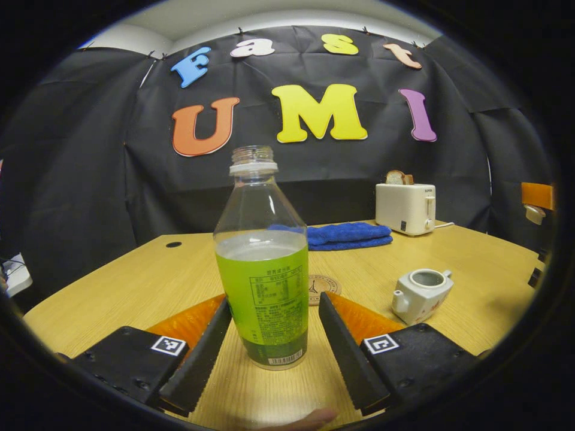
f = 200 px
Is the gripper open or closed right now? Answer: Open, around the bottle
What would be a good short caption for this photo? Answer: Gripper reaching for a green-labelled bottle
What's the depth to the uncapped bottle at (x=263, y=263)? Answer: Estimated at 4 inches.
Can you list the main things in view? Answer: Bottle, teapot, toaster with bread, blue towel, coaster, table, colourful letters, gripper
